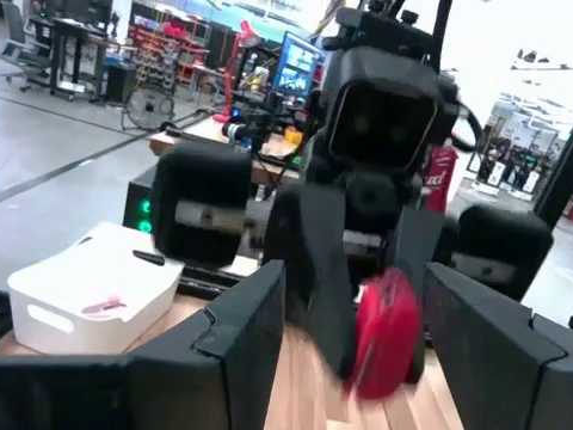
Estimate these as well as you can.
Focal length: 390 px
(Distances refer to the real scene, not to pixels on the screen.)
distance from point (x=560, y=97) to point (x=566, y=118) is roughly 1 foot
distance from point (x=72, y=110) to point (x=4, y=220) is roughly 10 feet
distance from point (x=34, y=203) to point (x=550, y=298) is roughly 14 feet
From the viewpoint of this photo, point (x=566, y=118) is 15 feet away.
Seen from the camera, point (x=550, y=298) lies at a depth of 11 feet.
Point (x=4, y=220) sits 8 feet from the camera.
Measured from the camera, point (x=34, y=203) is 9 feet away.
